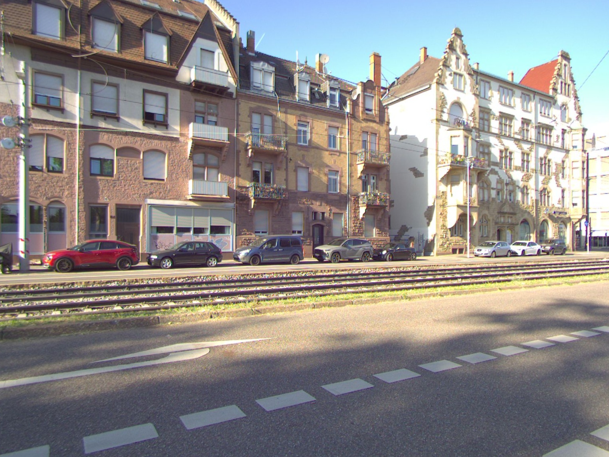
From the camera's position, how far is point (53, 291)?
11064 mm

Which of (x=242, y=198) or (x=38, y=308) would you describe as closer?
(x=38, y=308)

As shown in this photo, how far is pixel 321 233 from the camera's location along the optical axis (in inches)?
1263

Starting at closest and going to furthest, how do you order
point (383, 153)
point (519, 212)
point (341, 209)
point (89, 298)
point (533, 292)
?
point (89, 298), point (533, 292), point (341, 209), point (383, 153), point (519, 212)

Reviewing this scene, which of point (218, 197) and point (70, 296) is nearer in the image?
point (70, 296)

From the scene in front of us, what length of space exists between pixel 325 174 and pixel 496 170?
23.3 meters

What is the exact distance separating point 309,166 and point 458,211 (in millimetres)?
18469

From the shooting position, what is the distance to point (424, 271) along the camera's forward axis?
17.8 metres

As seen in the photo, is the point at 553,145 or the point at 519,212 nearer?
the point at 519,212

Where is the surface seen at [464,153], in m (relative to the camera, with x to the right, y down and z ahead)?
(15.77, -7.16, 40.16)

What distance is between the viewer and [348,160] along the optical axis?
109 feet

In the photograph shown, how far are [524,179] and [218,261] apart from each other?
132ft

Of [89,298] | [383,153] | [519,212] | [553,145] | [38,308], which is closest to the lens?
[38,308]

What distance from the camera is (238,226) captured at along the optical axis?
27.9 m

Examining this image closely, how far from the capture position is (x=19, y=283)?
1152 cm

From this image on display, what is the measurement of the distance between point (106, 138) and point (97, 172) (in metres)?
2.03

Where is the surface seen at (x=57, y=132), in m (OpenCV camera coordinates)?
(-14.08, -5.25, 21.85)

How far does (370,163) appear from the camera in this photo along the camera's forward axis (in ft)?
113

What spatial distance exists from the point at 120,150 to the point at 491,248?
31.6m

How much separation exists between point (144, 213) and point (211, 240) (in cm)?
473

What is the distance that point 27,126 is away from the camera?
21042 millimetres

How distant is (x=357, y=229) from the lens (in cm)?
3366

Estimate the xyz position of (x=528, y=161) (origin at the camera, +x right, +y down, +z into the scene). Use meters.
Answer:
(26.46, -7.61, 48.38)
